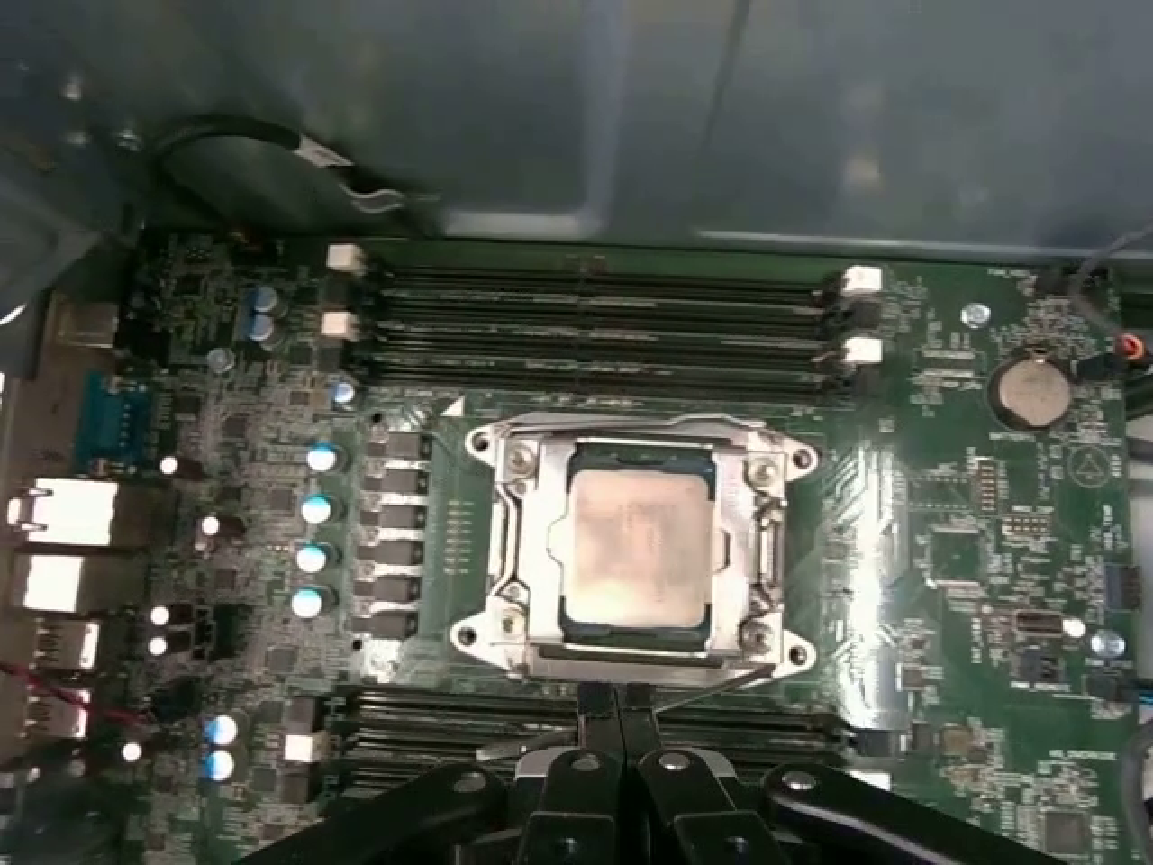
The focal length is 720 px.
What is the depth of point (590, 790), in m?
0.101
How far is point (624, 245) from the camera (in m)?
0.220
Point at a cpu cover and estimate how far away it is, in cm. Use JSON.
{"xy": [519, 539], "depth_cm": 20.3}
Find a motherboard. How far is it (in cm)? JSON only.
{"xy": [937, 539], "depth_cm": 20.5}
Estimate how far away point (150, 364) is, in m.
0.216
